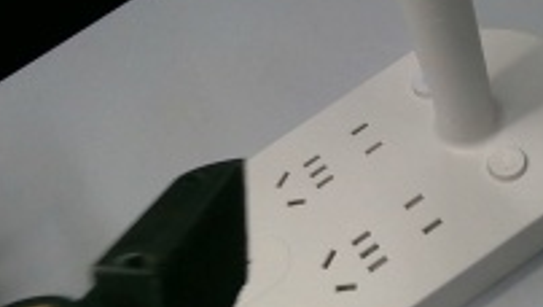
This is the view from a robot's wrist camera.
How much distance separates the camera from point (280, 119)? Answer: Point (280, 119) sits 31.3 cm from the camera.
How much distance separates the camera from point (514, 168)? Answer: Point (514, 168) sits 20.5 cm from the camera.
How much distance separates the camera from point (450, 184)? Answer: Point (450, 184) sits 21.5 cm from the camera.
